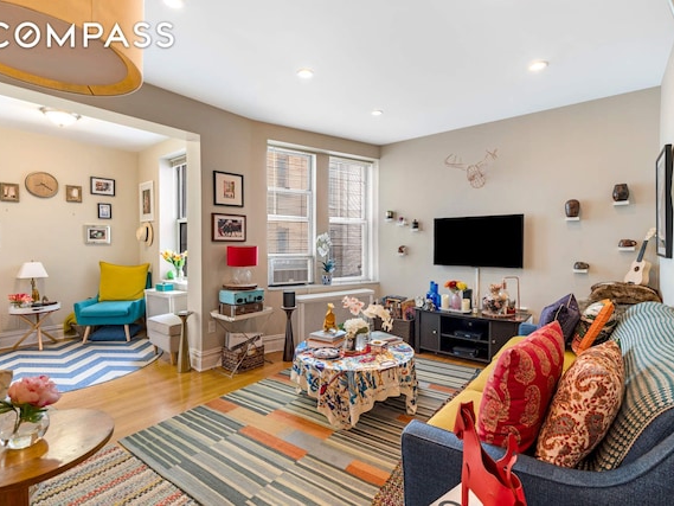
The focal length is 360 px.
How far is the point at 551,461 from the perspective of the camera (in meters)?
1.12

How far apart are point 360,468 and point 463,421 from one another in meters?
1.58

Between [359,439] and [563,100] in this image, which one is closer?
[359,439]

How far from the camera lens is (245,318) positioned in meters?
3.63

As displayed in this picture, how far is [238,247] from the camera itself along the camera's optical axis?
12.0 ft

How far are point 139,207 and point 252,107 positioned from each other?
305cm

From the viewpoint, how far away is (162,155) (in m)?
5.05

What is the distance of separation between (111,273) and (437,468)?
17.3 feet

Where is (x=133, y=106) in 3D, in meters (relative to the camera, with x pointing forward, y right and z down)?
(3.05, -1.73, -1.24)

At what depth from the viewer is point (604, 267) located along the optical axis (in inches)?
135

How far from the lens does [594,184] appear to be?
347cm

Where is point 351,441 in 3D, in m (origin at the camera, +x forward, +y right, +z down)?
(2.33, 0.09, 1.23)

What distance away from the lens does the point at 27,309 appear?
432 cm

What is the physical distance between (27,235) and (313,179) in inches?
148

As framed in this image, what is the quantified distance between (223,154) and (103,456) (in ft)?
9.14

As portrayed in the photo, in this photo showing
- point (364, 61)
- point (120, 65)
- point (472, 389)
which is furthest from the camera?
point (364, 61)

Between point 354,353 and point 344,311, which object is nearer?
point 354,353

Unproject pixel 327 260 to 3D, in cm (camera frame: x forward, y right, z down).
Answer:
(485, -13, 10)

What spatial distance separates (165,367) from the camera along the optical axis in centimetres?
376

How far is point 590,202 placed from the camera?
349cm

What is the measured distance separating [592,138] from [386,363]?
9.86 ft

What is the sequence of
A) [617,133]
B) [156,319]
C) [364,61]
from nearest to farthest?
[364,61]
[617,133]
[156,319]

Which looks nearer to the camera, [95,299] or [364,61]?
[364,61]
